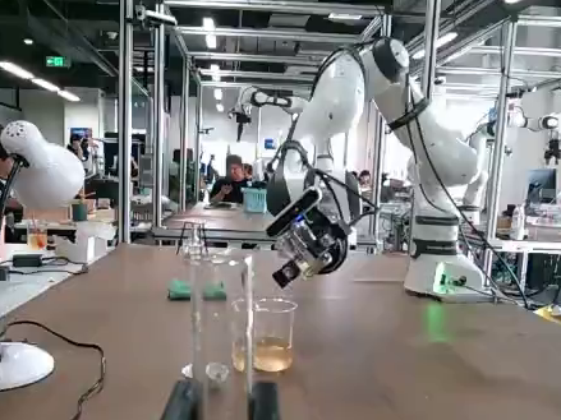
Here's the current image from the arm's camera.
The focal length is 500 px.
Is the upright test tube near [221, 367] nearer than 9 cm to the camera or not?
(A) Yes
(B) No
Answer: (B) No
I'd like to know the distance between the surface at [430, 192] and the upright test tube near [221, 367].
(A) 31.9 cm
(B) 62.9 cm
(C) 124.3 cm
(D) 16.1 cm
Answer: (C) 124.3 cm
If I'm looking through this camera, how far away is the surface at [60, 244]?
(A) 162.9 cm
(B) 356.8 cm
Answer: (A) 162.9 cm
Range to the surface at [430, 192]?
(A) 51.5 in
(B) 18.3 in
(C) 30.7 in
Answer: (A) 51.5 in
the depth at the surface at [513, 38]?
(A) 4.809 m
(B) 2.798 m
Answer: (B) 2.798 m
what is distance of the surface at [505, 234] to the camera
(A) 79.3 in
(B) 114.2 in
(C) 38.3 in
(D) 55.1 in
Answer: (B) 114.2 in
